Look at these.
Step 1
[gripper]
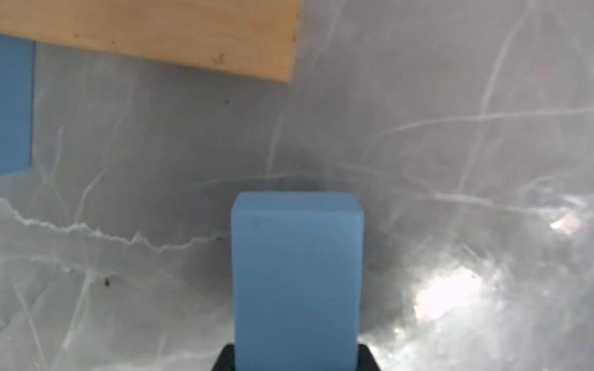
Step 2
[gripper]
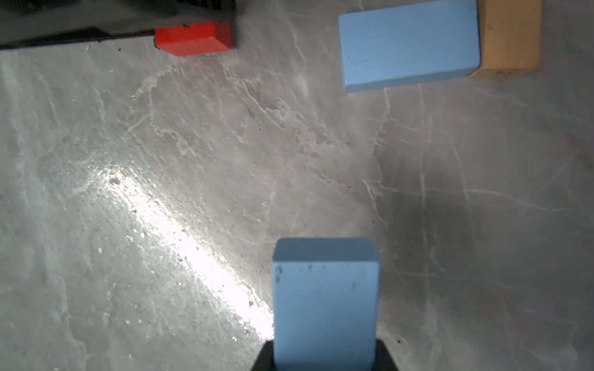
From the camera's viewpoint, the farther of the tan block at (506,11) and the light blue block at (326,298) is the tan block.
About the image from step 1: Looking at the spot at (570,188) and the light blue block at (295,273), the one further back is the spot at (570,188).
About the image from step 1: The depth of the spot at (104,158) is 10cm.
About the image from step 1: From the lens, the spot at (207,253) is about 11cm away.
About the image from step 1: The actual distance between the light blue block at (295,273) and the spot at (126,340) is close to 7cm.
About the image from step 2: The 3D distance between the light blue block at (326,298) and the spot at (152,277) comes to 12cm.
